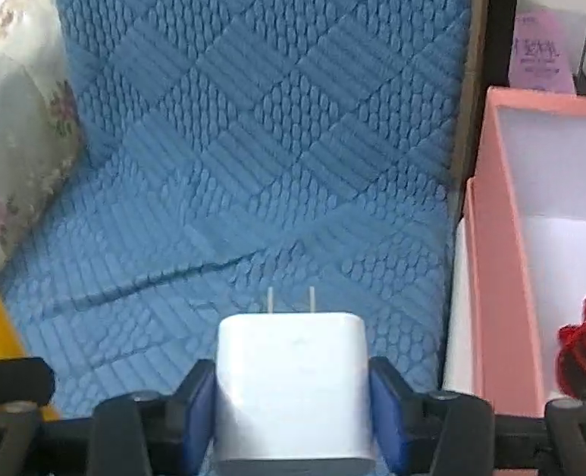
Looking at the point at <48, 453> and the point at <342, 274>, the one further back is the point at <342, 274>.
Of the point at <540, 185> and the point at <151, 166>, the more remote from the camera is the point at <151, 166>.
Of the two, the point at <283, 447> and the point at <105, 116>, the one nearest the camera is the point at <283, 447>.
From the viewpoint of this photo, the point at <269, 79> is 44 centimetres away.
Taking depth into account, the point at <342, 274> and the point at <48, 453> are 37 centimetres apart.
